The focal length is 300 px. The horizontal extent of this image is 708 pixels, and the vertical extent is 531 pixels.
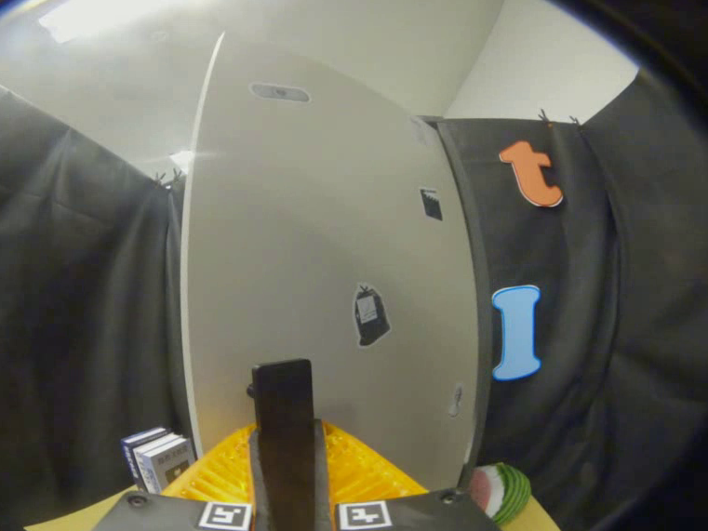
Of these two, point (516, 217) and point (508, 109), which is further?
point (508, 109)

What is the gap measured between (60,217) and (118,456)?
825mm

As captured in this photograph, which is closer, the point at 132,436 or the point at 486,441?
the point at 132,436

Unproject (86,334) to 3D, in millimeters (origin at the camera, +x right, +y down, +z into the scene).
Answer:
(-724, 197, 574)

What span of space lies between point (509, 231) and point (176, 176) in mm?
1365

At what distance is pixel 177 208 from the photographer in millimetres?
1115

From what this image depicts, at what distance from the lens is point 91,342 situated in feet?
1.92

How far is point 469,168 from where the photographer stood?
2.862 feet

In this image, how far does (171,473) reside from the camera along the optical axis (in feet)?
1.50

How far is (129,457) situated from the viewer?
41.6cm

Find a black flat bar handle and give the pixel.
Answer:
(284, 398)

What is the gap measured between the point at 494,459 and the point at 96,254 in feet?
4.84

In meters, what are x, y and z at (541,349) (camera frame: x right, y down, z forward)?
(0.566, 0.255, 0.747)

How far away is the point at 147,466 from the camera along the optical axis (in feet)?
1.35

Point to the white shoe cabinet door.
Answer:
(330, 258)

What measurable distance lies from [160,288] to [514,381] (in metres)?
1.25

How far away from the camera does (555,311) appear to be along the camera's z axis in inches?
29.47

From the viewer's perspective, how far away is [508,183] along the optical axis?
2.732ft

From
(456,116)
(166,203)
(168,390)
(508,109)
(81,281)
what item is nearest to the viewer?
(81,281)
